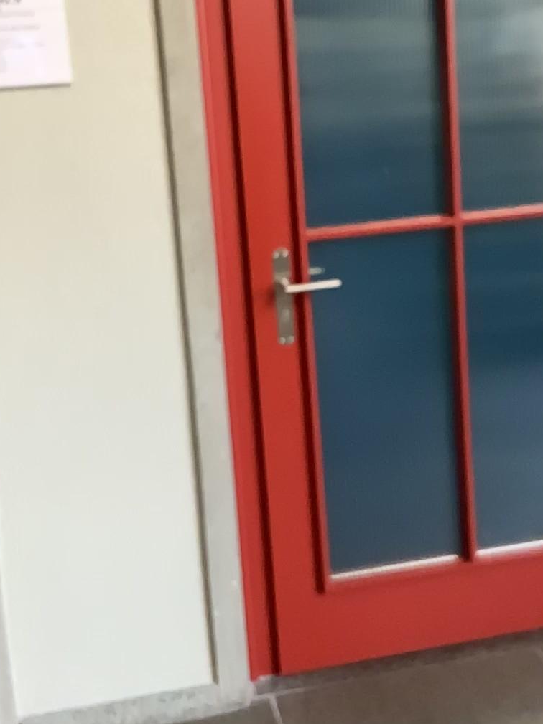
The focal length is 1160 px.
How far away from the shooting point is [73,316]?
2593 millimetres

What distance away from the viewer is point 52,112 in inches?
97.6

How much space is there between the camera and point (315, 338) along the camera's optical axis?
277 centimetres

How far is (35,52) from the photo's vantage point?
2438mm

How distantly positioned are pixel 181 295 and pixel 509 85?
3.45 feet

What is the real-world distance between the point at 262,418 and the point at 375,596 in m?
0.57

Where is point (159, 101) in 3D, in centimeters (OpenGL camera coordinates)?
(-24, 57, -250)

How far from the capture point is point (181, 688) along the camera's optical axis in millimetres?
2852

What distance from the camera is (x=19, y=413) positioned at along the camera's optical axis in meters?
2.63

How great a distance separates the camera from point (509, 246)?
3.03m

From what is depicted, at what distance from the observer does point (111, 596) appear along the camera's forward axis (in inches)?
109

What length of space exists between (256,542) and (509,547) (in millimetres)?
680

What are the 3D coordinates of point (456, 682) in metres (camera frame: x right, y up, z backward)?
(0.45, -0.77, -2.88)

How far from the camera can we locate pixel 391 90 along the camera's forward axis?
271cm

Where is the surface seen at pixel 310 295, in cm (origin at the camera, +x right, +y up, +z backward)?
(9, 16, -274)
